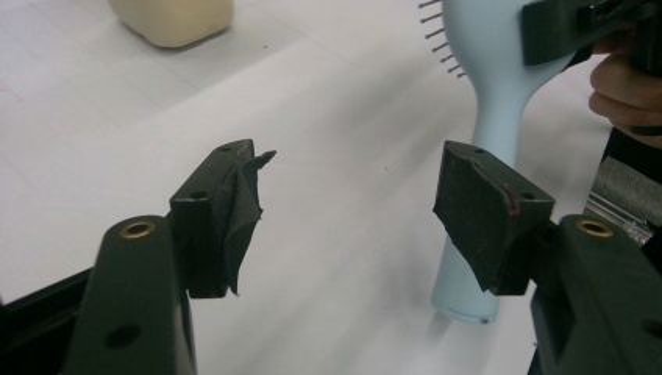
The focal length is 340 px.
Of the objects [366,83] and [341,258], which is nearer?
[341,258]

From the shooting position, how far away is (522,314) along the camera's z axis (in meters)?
0.193

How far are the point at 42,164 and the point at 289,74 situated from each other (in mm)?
180

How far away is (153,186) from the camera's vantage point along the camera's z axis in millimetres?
204

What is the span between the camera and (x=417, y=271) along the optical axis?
0.199m

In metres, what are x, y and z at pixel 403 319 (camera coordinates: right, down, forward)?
(0.039, 0.071, 0.182)

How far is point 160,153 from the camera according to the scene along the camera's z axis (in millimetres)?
218

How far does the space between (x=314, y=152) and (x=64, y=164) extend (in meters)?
0.154

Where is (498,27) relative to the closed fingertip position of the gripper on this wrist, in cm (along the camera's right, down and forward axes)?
(6.1, -5.8, 2.4)

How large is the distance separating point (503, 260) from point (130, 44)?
312mm

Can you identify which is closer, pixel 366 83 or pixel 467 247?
pixel 467 247

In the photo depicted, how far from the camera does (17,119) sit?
21.6 centimetres

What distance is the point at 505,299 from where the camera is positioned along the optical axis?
197 mm

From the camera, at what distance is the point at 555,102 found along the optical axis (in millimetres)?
320

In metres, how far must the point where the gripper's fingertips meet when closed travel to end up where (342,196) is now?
0.115

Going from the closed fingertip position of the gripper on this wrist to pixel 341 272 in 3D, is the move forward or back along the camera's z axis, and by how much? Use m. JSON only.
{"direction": "forward", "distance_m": 0.084}

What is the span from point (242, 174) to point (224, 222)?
1.9 centimetres

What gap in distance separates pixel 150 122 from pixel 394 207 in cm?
17.5

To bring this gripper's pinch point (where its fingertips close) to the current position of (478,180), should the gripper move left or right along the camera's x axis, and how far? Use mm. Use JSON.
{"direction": "right", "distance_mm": 35}

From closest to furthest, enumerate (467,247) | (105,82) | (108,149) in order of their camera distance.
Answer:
(467,247), (108,149), (105,82)

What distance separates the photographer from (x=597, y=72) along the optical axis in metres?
0.196

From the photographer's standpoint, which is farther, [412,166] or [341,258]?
[412,166]

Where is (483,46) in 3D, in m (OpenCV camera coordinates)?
(0.061, -0.057, 0.134)

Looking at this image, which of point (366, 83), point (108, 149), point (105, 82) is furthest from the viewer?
point (366, 83)

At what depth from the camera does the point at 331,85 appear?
0.284m

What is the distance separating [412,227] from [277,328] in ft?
0.336

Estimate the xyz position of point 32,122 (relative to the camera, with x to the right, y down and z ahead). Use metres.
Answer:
(-0.193, -0.042, 0.216)
